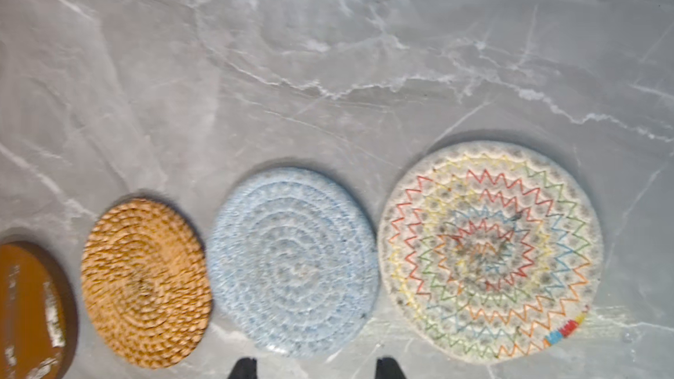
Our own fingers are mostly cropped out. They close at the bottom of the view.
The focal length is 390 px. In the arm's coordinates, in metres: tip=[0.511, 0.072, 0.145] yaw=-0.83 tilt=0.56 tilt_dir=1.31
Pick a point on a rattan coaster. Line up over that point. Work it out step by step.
Rattan coaster: pixel (489, 227)
Going straight down, the gripper lands at: (392, 253)
Gap right in the picture ~ 0.048 m
Gap up in the picture ~ 0.016 m
Picture right, in the arm's axes = (cos(yaw), sin(yaw)) = (cos(-0.83), sin(-0.83)) = (0.675, -0.738)
Picture up, in the arm's axes = (-sin(yaw), cos(yaw)) = (0.738, 0.675)
Move = gap right * picture right + gap up * picture up = 0.048 * (0.675, -0.738) + 0.016 * (0.738, 0.675) = (0.044, -0.025) m
New position = tip + move = (0.511, 0.072) + (0.044, -0.025) = (0.555, 0.047) m
Distance to move = sqrt(0.044**2 + (-0.025)**2) = 0.051 m
Lined up to begin with (within 0.02 m)? 0.051 >= 0.02, so no
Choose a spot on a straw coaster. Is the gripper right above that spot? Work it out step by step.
Straw coaster: pixel (144, 280)
Going straight down, the gripper lands at: (392, 253)
Gap right in the picture ~ -0.166 m
Gap up in the picture ~ -0.029 m
Picture right, in the arm's axes = (cos(yaw), sin(yaw)) = (cos(-0.83), sin(-0.83)) = (0.675, -0.738)
Picture up, in the arm's axes = (-sin(yaw), cos(yaw)) = (0.738, 0.675)
Move = gap right * picture right + gap up * picture up = -0.166 * (0.675, -0.738) + (-0.029) * (0.738, 0.675) = (-0.133, 0.103) m
New position = tip + move = (0.511, 0.072) + (-0.133, 0.103) = (0.378, 0.175) m
Distance to move = sqrt((-0.133)**2 + 0.103**2) = 0.168 m
Lined up (within 0.02 m)? 0.168 >= 0.02, so no
